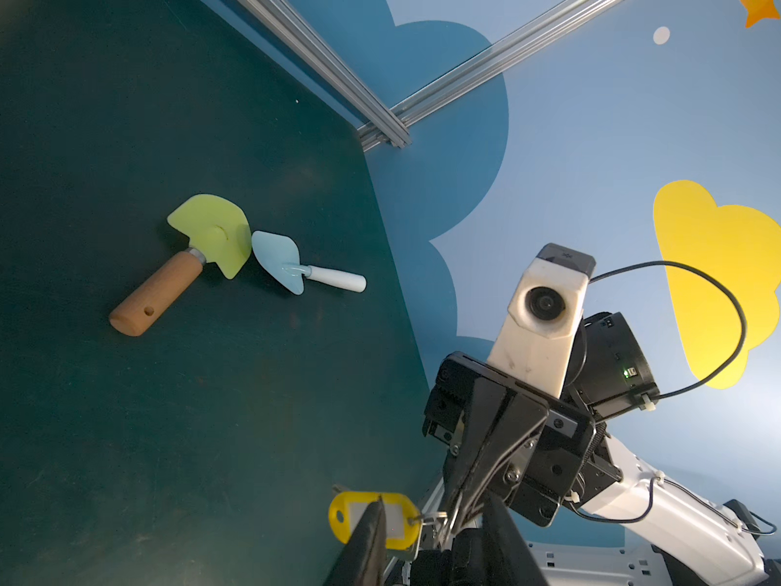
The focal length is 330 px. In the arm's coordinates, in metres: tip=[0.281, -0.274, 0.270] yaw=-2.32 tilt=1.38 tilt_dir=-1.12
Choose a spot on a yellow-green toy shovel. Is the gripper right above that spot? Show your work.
Yellow-green toy shovel: pixel (211, 236)
Going straight down, the gripper lands at: (30, 567)
Error right in the image ≈ -0.018 m (as if seen from straight overhead; perspective puts the point's pixel right of the landing spot)
Error up in the image ≈ 0.244 m
Image right, in the arm's axes = (cos(yaw), sin(yaw)) = (cos(-2.32), sin(-2.32)) = (-0.681, -0.732)
Image up, in the arm's axes = (-sin(yaw), cos(yaw)) = (0.732, -0.681)
Move = error right × image right + error up × image up = -0.018 × (-0.681, -0.732) + 0.244 × (0.732, -0.681) = (0.191, -0.153) m
New position = tip + move = (0.281, -0.274) + (0.191, -0.153) = (0.472, -0.427) m
Length of the move = √(0.191² + (-0.153)²) = 0.245 m
Lined up (within 0.02 m)? 0.245 ≥ 0.02, so no
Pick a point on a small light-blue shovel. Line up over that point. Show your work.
Small light-blue shovel: pixel (281, 259)
Going straight down, the gripper lands at: (30, 567)
Error right in the image ≈ 0.057 m
Error up in the image ≈ 0.292 m
Image right, in the arm's axes = (cos(yaw), sin(yaw)) = (cos(-2.32), sin(-2.32)) = (-0.681, -0.732)
Image up, in the arm's axes = (-sin(yaw), cos(yaw)) = (0.732, -0.681)
Move = error right × image right + error up × image up = 0.057 × (-0.681, -0.732) + 0.292 × (0.732, -0.681) = (0.175, -0.241) m
New position = tip + move = (0.281, -0.274) + (0.175, -0.241) = (0.456, -0.515) m
Length of the move = √(0.175² + (-0.241)²) = 0.298 m
Lined up before moving (within 0.02 m)? 0.298 ≥ 0.02, so no
